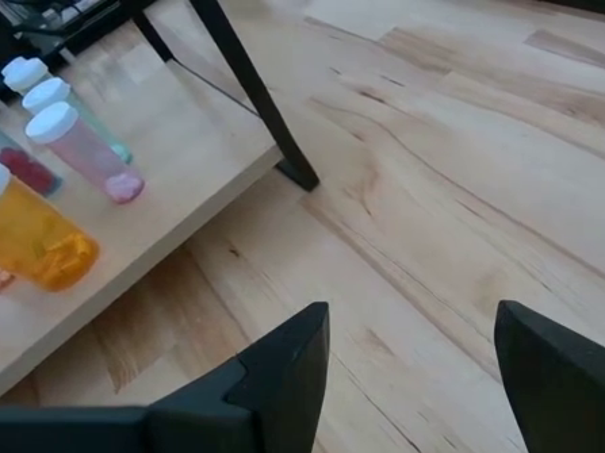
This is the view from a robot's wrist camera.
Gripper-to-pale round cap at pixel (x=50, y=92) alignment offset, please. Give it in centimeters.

19.9 centimetres left; 4.9 centimetres up

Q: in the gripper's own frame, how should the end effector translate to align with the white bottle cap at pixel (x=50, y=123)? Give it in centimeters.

18.3 centimetres left; 3.4 centimetres up

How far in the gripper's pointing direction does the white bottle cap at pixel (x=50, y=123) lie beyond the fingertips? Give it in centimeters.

14.7 centimetres

